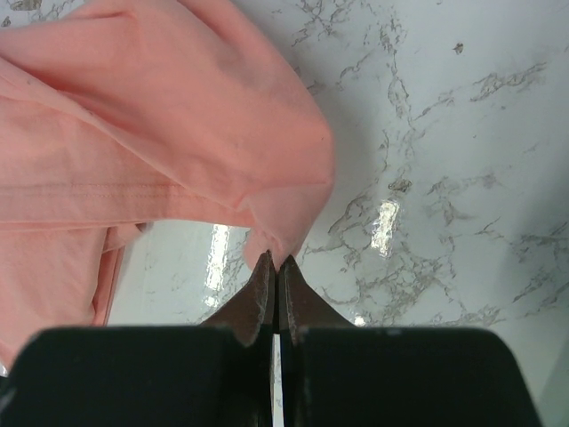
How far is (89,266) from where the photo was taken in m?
0.235

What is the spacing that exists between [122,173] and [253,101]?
0.101m

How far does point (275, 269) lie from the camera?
123 mm

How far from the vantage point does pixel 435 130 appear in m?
0.202

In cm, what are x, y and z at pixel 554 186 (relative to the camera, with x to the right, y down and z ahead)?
(15.4, -1.6, 19.5)

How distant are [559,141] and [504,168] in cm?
3.1

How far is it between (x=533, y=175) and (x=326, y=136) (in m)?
0.121

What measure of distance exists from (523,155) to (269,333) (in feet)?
0.642

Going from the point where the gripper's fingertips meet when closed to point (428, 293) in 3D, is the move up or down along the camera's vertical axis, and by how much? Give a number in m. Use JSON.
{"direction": "down", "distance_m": 0.029}

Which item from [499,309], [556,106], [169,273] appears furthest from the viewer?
[169,273]

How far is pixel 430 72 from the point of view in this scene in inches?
7.79

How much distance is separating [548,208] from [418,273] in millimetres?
81

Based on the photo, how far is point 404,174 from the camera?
20.9 cm

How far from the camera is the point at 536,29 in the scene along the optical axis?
18.5 cm

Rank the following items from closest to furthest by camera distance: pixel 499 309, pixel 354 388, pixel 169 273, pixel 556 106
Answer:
pixel 354 388 < pixel 556 106 < pixel 499 309 < pixel 169 273

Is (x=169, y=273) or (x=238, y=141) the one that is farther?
(x=169, y=273)

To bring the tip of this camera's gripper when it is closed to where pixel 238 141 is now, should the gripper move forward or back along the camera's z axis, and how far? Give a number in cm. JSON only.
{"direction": "forward", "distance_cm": 5.3}

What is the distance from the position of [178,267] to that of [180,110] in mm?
108

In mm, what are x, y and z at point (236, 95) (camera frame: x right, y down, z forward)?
(-25, -65, 191)

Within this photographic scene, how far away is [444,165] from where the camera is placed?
0.669 ft

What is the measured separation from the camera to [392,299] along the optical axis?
22.2 cm

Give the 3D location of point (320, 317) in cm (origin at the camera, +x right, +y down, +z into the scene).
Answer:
(0.9, 2.4, 8.2)

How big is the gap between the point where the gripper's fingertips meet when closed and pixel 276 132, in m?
0.079

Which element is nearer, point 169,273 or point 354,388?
point 354,388

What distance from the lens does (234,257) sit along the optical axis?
0.781ft

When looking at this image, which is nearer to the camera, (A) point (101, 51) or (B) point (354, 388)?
(B) point (354, 388)

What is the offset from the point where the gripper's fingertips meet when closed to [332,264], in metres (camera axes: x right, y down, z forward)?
(0.034, 0.012, 0.077)
